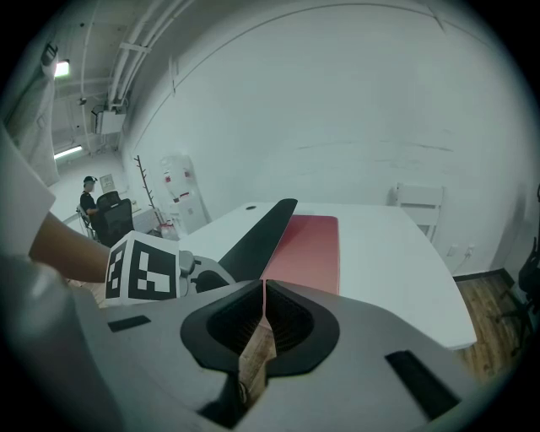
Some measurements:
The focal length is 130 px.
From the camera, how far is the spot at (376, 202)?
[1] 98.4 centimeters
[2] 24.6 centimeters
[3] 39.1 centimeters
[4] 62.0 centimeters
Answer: 4
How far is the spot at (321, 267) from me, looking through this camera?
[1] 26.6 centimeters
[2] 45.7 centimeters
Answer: 1
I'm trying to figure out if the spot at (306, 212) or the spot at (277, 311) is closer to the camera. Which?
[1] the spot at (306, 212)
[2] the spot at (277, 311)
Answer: 2
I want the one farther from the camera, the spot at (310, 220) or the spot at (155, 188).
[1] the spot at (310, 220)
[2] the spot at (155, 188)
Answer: 2
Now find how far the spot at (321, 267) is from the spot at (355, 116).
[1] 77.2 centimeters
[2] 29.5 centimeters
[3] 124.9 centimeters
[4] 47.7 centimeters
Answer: 1
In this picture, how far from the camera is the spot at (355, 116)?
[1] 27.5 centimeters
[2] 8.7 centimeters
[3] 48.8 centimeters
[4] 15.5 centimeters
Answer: 3
